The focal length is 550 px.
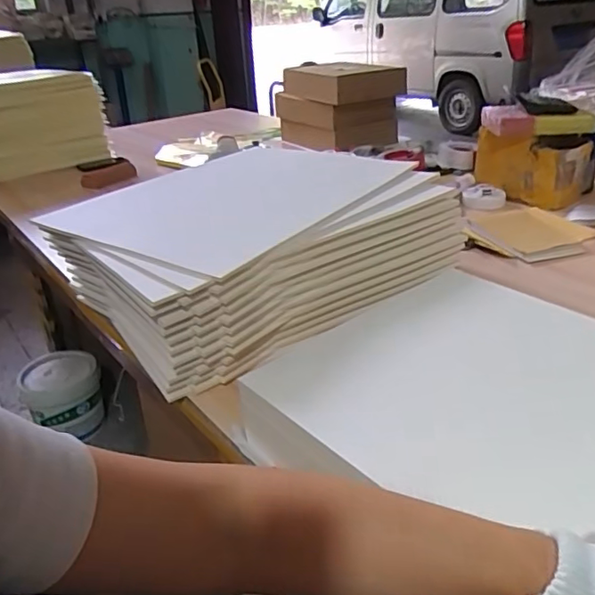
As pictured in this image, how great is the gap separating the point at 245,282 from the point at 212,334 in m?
0.078

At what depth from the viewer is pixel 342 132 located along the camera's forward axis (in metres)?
2.029

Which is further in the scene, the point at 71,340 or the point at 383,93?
the point at 71,340

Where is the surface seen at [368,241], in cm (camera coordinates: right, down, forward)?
(10.9, -8.6, 84.0)

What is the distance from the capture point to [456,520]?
0.365 m

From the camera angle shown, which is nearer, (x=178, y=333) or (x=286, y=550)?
(x=286, y=550)

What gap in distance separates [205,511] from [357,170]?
3.140ft

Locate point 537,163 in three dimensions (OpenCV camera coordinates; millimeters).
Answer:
(573, -320, 1301)

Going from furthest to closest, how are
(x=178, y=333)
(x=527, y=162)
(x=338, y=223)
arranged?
(x=527, y=162), (x=338, y=223), (x=178, y=333)

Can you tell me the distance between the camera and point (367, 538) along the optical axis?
355 millimetres

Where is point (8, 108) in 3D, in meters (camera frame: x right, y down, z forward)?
(-0.968, -0.634, 1.827)

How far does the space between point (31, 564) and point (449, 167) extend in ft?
5.108

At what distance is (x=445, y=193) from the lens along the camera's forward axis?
93.6 centimetres

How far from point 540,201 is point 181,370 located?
1.035 m

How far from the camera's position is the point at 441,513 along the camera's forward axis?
14.52 inches

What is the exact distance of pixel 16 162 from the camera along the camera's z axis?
1911mm

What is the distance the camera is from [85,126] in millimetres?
1960

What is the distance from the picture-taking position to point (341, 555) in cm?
35.6

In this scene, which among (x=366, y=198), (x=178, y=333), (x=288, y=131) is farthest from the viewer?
(x=288, y=131)

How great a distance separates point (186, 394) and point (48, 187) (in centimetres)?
151.4

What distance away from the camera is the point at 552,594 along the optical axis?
1.059 ft

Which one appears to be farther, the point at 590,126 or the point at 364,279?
the point at 590,126

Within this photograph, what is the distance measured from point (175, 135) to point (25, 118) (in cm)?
73.9
